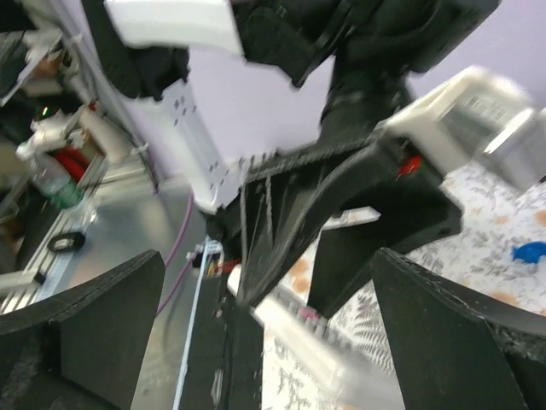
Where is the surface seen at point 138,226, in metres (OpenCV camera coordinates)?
(-0.309, 0.051, 0.845)

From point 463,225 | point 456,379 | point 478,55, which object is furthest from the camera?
point 478,55

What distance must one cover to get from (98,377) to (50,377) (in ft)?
0.071

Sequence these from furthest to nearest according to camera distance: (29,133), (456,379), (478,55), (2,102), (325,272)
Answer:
(29,133) → (478,55) → (2,102) → (325,272) → (456,379)

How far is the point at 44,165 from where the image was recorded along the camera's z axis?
79.9 centimetres

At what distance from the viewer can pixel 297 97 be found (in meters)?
0.816

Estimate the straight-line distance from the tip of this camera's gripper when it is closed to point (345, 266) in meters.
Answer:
0.118

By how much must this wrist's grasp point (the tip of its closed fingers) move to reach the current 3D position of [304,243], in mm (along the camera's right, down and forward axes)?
(20, 1, 59)

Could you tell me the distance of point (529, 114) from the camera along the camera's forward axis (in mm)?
153

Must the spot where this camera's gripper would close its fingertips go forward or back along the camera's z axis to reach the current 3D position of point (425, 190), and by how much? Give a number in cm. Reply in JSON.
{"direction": "forward", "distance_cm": 6.6}

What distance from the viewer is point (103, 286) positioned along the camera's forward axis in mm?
99

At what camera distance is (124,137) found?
1.054 metres

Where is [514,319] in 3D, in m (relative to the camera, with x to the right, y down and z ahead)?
(0.049, 0.023, 0.074)

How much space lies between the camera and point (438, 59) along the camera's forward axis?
0.733 ft

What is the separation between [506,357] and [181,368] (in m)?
0.562

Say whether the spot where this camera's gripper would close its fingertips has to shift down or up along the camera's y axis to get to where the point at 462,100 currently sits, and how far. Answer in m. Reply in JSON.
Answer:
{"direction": "up", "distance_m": 0.070}

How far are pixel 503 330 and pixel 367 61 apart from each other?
211 mm

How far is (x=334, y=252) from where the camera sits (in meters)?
0.265

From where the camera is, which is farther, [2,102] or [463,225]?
[2,102]

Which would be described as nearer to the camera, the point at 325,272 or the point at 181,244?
the point at 325,272

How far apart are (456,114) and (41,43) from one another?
802 mm

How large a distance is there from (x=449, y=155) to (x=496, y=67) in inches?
28.26

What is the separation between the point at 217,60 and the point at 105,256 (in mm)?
484

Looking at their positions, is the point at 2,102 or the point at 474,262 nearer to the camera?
the point at 474,262

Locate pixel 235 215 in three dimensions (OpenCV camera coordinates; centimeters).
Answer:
(-6.0, 1.7, 58.0)

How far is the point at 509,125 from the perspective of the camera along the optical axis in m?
0.157

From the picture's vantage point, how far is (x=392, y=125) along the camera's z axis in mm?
197
